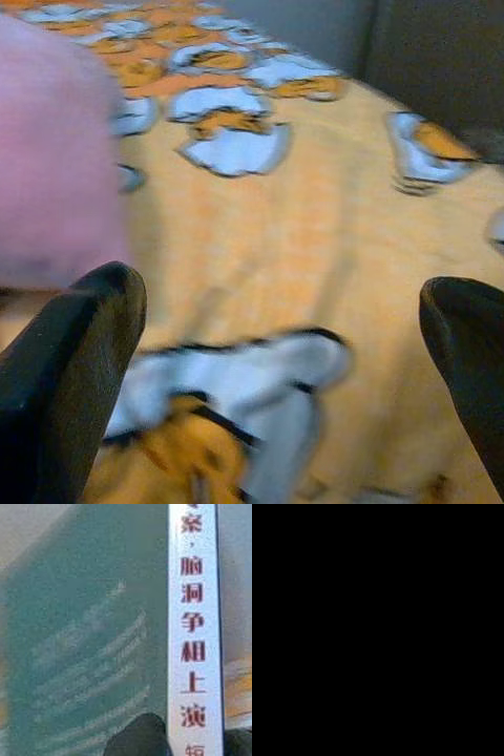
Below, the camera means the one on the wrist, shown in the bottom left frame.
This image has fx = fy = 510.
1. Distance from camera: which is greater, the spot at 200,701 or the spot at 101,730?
the spot at 101,730
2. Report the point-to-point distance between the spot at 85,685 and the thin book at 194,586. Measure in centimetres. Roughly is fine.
7 cm
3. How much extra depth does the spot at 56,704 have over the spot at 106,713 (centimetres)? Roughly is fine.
3 cm
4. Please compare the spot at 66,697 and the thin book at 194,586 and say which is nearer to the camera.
the thin book at 194,586
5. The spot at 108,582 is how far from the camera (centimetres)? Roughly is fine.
15 cm
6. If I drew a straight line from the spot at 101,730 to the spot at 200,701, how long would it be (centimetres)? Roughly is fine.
6 cm
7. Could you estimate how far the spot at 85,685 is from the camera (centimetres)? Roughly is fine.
16 cm
